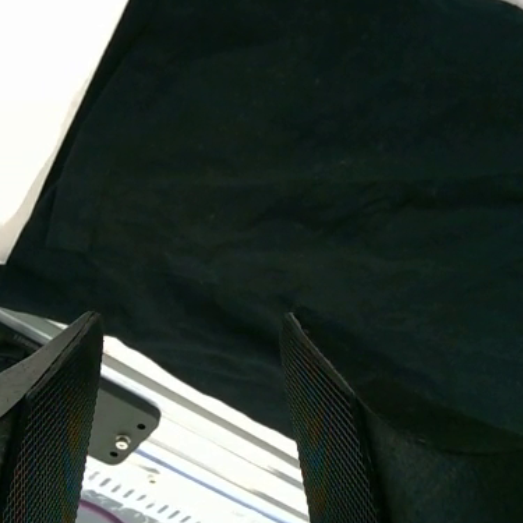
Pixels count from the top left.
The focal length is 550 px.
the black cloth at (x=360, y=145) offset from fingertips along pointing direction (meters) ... 0.124
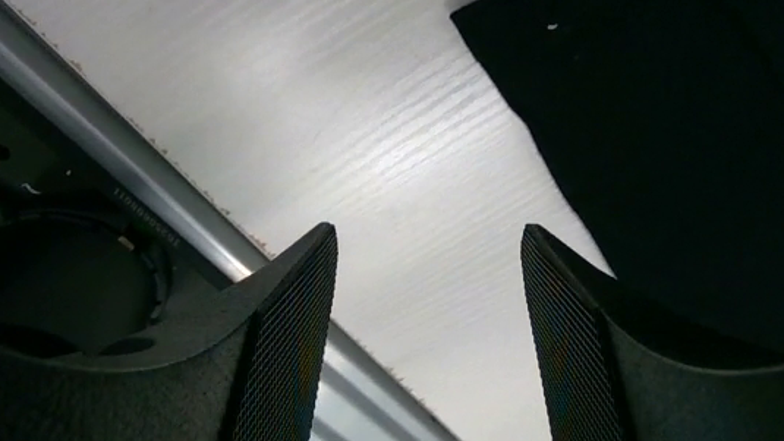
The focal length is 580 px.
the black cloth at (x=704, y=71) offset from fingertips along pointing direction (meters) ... 0.087
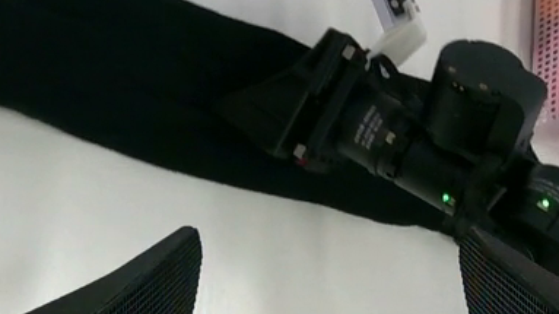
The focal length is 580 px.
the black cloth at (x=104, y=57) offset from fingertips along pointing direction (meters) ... 0.257
